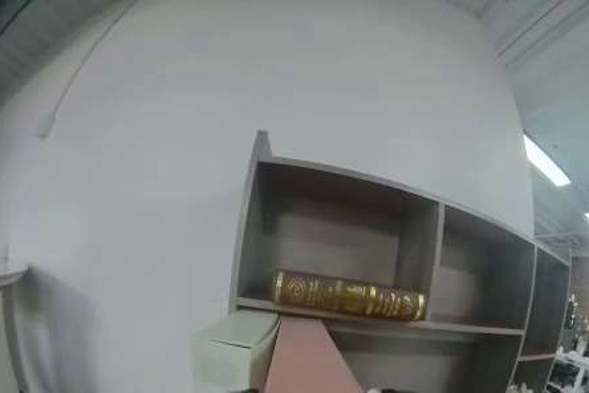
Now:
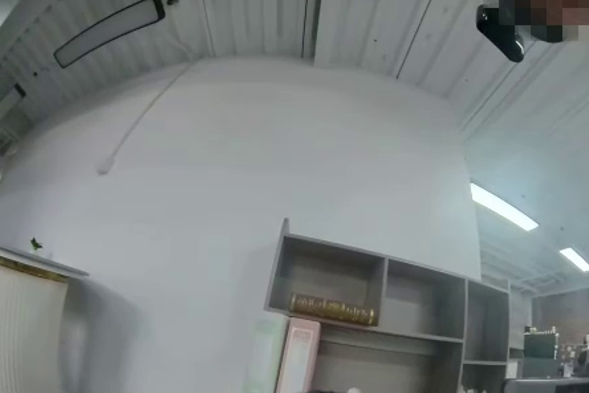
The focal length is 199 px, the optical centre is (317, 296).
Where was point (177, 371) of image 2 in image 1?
[143, 374]
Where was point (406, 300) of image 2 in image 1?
[450, 267]
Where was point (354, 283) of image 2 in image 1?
[381, 241]
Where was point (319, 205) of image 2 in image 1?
[321, 118]
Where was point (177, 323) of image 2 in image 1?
[131, 313]
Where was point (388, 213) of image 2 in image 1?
[426, 136]
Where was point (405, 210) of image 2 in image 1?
[449, 135]
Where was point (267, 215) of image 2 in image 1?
[239, 139]
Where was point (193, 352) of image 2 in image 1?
[156, 351]
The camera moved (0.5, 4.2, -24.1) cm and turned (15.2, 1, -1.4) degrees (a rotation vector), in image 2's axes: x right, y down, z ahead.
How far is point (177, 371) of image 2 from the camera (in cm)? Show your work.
Match in image 1: (143, 374)
Lens distortion: too large to triangulate
Estimated depth ≈ 57.9 cm
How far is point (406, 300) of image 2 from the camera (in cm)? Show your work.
Match in image 1: (450, 267)
Lens distortion: too large to triangulate
Estimated depth ≈ 69.0 cm
